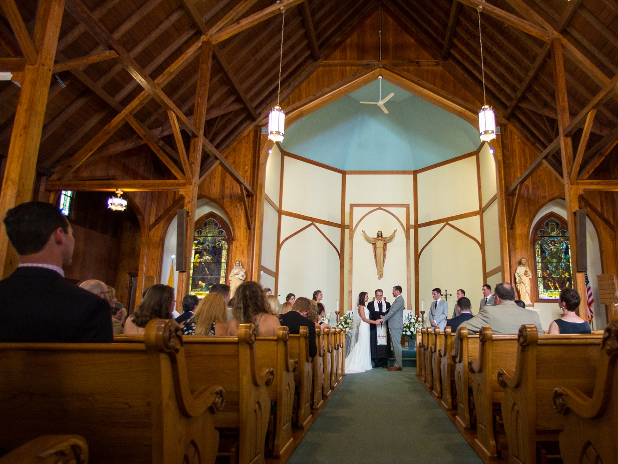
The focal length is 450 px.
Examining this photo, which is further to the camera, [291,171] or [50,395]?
[291,171]

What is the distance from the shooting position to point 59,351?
4.50 feet

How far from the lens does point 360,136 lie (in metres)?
12.8

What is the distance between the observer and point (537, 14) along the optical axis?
272 inches

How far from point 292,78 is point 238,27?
3048mm

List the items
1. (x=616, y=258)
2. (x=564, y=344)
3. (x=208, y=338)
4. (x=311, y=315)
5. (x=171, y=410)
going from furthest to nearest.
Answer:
(x=616, y=258), (x=311, y=315), (x=208, y=338), (x=564, y=344), (x=171, y=410)

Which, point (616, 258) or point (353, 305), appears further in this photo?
point (353, 305)

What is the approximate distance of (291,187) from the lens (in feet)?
39.6

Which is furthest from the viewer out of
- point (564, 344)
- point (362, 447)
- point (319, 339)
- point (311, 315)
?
point (311, 315)

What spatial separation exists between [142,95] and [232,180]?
3.29 metres

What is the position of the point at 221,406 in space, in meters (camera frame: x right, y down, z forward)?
(-0.31, 0.65, 1.68)

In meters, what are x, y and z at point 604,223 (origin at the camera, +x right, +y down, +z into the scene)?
(6.57, -0.20, 9.21)

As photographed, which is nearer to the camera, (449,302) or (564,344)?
(564,344)

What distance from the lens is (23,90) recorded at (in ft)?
13.9

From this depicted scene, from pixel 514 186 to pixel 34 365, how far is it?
949 centimetres

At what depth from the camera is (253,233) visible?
10.2 meters

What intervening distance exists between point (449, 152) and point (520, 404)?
10.8 metres

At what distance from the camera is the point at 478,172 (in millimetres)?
11014

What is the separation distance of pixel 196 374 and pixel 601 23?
7.22 metres

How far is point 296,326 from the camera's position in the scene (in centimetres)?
417

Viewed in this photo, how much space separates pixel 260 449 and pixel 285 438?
2.10ft

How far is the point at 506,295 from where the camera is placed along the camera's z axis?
11.9ft

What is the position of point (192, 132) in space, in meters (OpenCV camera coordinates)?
(-1.85, -1.61, 7.94)
